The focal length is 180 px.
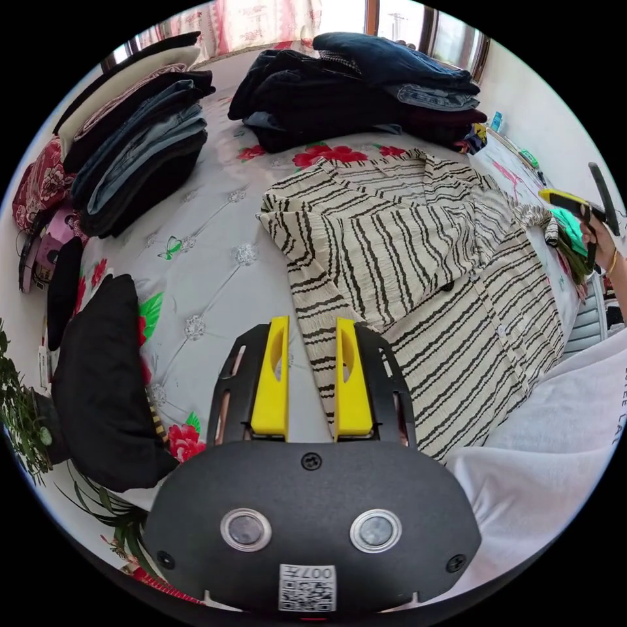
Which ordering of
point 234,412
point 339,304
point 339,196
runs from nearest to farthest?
point 234,412, point 339,304, point 339,196

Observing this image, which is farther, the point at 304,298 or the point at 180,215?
the point at 180,215

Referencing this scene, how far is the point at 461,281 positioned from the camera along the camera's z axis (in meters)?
0.217

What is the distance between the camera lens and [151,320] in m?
0.225

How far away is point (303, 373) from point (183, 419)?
190 mm

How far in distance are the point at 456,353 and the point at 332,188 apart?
1.040 ft

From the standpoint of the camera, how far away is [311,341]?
0.206m

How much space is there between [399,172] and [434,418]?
0.433 metres

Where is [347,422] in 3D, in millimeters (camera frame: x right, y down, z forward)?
(13, 40, 63)

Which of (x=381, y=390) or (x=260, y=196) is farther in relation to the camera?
(x=260, y=196)

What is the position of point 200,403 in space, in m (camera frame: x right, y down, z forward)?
(-0.151, 0.112, 0.200)

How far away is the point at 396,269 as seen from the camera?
0.694 ft

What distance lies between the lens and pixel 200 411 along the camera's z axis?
0.646ft

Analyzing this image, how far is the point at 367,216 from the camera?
231 millimetres

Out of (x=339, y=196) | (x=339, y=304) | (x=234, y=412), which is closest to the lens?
(x=234, y=412)

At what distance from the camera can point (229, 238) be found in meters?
0.252

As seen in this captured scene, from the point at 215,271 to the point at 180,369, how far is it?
0.150m

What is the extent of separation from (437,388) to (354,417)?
0.196 meters

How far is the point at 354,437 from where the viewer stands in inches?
2.42

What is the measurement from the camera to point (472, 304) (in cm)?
21.3

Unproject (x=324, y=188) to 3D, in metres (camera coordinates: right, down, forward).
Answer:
(0.016, -0.219, 0.263)

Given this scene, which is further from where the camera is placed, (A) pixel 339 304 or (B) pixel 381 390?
(A) pixel 339 304

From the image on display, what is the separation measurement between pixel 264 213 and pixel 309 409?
0.252m
